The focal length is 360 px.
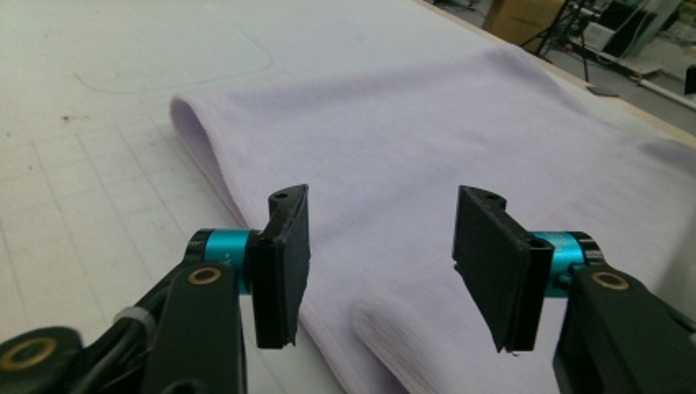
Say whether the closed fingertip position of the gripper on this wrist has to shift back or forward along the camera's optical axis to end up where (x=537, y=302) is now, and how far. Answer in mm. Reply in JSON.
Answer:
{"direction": "back", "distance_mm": 42}

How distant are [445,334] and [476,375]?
19 mm

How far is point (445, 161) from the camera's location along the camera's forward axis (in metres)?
0.26

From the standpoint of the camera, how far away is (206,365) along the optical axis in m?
0.05

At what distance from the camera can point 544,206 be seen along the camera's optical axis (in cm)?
24.1

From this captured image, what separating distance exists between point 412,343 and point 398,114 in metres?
0.19

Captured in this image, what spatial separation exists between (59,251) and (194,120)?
4.00 inches

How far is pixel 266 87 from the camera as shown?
0.28 m

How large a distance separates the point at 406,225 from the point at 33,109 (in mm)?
225

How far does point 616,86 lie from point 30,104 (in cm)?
318.9

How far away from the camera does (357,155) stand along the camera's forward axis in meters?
0.24

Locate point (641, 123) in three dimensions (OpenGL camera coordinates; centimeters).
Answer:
(32.3, 8.1, -39.0)

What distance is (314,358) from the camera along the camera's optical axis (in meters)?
0.14

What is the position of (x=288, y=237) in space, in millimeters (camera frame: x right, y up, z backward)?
(-12, -8, -74)

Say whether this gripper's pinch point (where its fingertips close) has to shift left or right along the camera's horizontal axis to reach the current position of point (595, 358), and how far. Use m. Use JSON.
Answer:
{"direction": "right", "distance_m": 0.030}

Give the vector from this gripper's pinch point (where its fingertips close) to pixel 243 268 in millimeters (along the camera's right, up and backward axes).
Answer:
(-32, -8, 38)

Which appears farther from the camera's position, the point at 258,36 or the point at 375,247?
the point at 258,36

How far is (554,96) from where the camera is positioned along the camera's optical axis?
1.289 ft

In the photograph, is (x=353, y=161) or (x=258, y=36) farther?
(x=258, y=36)

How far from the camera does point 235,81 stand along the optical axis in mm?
274

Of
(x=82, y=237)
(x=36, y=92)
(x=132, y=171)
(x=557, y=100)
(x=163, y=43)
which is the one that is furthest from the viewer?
(x=557, y=100)

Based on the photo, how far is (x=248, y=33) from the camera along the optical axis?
0.34 m

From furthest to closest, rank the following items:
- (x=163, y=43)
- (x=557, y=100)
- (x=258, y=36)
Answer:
(x=557, y=100)
(x=258, y=36)
(x=163, y=43)

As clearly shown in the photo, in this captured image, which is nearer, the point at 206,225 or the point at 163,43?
the point at 206,225

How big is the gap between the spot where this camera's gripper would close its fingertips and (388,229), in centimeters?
8.4

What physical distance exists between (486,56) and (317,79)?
0.815 feet

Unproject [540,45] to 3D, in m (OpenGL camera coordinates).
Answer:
(1.364, 1.077, -2.508)
